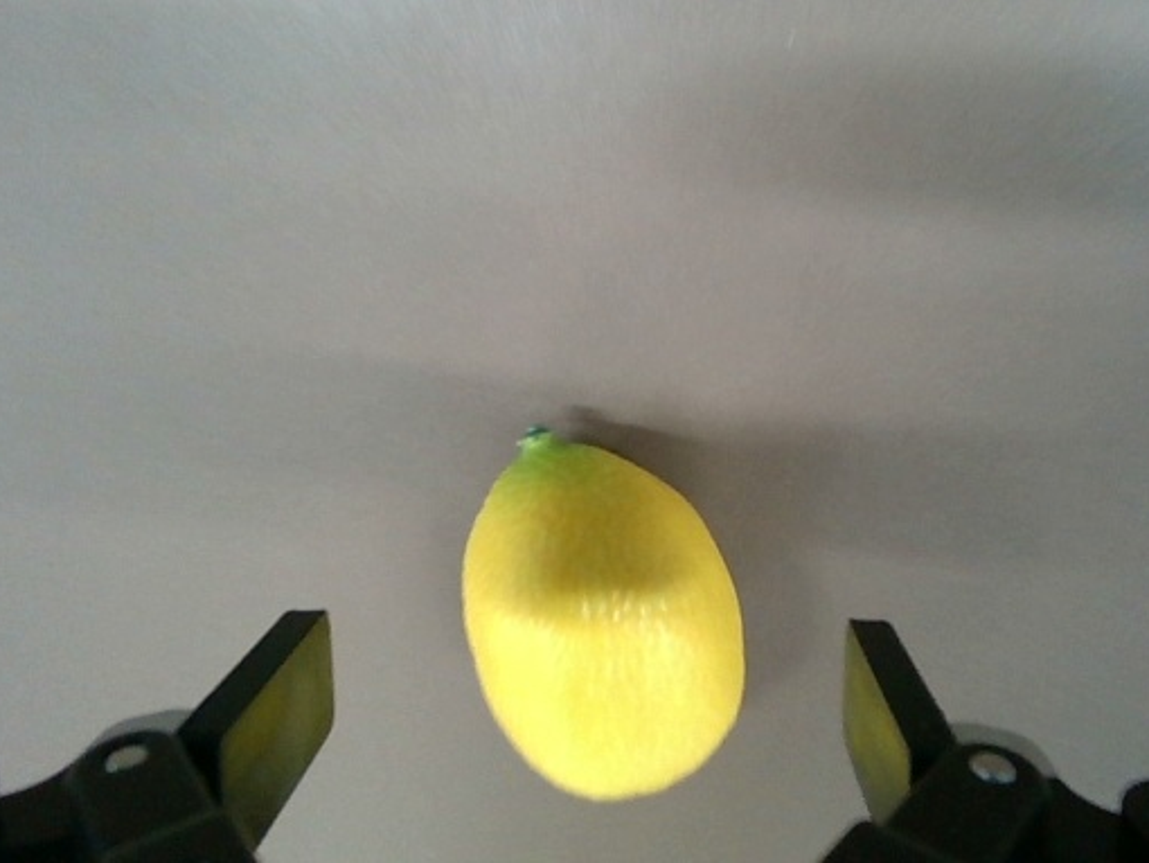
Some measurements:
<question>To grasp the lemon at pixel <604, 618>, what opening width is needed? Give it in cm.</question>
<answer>6.0</answer>
